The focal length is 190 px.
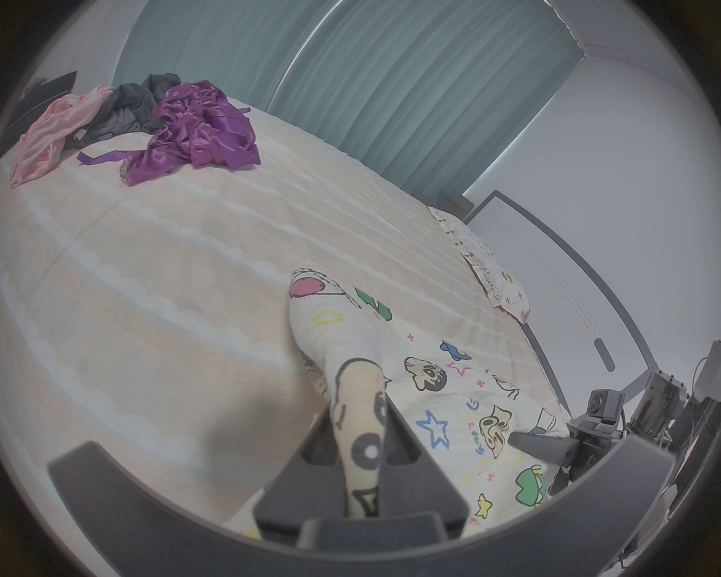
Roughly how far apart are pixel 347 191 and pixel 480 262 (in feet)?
2.015

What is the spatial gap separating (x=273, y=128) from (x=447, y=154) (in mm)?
1321

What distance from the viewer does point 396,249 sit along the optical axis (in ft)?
1.272

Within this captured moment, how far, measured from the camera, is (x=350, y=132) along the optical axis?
1112 mm

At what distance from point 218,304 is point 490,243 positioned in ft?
4.613

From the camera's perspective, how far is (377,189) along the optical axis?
28.39 inches

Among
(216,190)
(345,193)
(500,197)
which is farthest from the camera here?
(500,197)

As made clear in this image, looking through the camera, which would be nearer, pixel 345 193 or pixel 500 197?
pixel 345 193

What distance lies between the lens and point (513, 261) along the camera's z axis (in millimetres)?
936

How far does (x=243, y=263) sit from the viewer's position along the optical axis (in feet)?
0.533

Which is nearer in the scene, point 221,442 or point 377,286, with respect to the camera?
point 221,442

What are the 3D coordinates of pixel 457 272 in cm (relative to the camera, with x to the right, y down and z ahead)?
(31.6, -5.2, 58.3)

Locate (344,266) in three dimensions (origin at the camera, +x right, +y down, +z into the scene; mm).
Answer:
(-19, -28, 248)

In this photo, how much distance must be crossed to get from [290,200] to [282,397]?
276mm

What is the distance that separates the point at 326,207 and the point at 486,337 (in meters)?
0.440

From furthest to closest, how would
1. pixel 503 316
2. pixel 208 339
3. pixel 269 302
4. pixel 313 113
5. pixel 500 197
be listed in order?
pixel 500 197
pixel 313 113
pixel 503 316
pixel 269 302
pixel 208 339

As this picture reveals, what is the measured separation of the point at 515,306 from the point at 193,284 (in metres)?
0.982

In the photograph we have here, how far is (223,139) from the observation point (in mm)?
212

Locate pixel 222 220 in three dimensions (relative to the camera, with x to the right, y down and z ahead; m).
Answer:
(-0.148, -0.073, 0.177)

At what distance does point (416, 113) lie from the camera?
103.5 cm

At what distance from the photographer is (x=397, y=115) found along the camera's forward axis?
1.043 metres

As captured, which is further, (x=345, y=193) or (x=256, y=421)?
(x=345, y=193)

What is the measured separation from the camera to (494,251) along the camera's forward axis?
1064 mm
